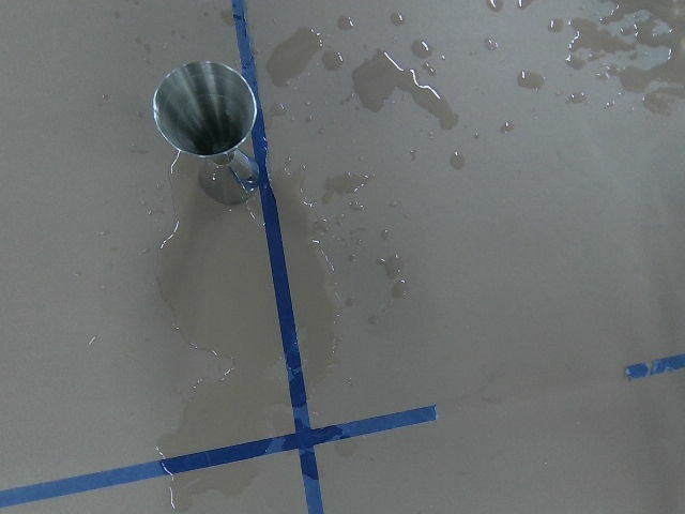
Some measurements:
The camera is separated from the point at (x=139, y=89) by 349mm.
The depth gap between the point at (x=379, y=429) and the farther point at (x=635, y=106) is 52mm.
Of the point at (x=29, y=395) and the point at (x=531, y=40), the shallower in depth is the point at (x=29, y=395).
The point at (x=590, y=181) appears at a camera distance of 382mm.
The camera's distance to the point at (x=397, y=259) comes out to 357mm.
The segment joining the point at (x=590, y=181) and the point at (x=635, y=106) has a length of 76mm.
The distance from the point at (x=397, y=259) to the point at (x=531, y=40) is 206mm.
